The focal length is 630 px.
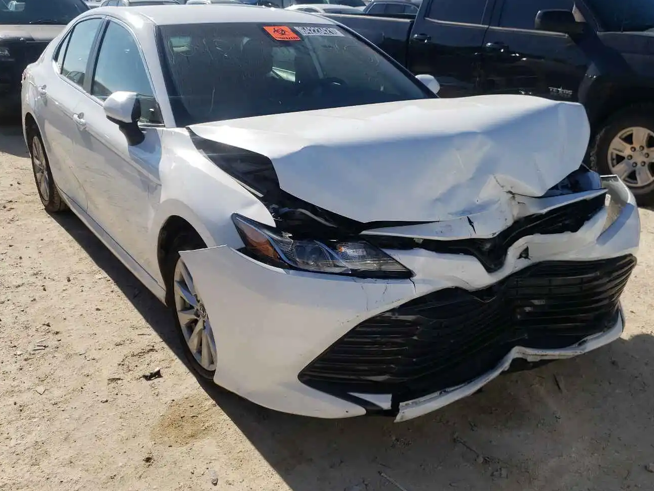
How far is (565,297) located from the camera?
100 inches

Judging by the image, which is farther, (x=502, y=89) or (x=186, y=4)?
(x=502, y=89)

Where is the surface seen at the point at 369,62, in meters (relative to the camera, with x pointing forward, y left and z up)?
(3.81, -0.26, 1.10)

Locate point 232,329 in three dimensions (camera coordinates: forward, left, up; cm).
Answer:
(241, 36, -32)

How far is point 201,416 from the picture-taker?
276 cm

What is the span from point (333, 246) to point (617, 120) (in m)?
4.15

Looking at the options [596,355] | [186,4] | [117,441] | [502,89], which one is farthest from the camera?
[502,89]

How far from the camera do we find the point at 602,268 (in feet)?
8.56

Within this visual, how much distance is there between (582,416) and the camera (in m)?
2.73

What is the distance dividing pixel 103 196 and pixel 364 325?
2.08 m

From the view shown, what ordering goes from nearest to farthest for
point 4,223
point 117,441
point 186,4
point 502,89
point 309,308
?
point 309,308, point 117,441, point 186,4, point 4,223, point 502,89

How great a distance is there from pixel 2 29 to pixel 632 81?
753 centimetres

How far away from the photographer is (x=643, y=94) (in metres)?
5.25

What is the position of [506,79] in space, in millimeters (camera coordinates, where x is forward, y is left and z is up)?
(6054, -1728, 1600)

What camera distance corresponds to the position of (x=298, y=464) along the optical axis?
8.18ft

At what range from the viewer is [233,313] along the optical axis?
7.80 ft

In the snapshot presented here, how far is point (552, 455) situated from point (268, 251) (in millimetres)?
1394

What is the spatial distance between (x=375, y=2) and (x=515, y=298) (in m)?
15.0

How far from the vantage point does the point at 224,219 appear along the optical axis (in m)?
2.40

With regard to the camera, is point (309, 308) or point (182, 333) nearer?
point (309, 308)

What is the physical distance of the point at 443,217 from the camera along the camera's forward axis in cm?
227

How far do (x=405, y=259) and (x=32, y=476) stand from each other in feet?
5.43
